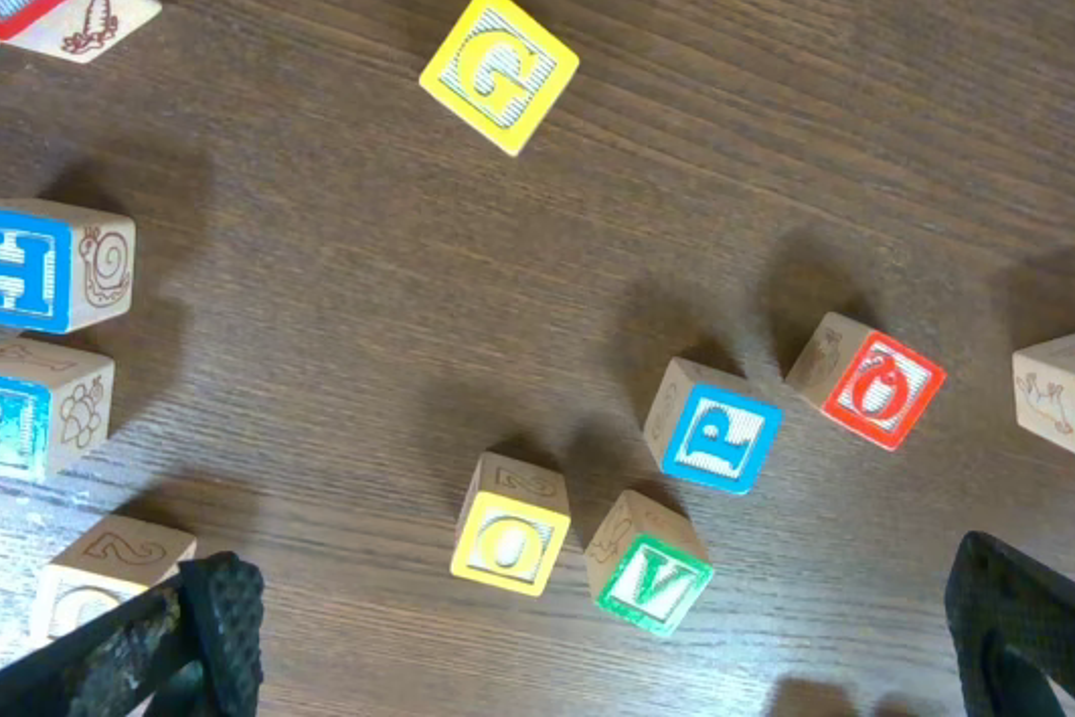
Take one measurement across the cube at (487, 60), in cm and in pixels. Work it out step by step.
Real span ~ 3.0 cm
Edges: (450, 32), (549, 107)
Apparent span = sqrt((549 - 450)**2 + (107 - 32)**2) = 124 px
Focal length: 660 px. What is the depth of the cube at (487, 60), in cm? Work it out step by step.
Distance from the camera = focal length * real span / apparent span = 660 * 3.0 / 124 = 16.0 cm
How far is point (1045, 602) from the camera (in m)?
0.071
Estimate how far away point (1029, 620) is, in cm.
7.2
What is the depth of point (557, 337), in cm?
21.9
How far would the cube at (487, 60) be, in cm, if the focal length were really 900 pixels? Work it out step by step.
Distance from the camera = focal length * real span / apparent span = 900 * 3.0 / 124 = 21.8 cm
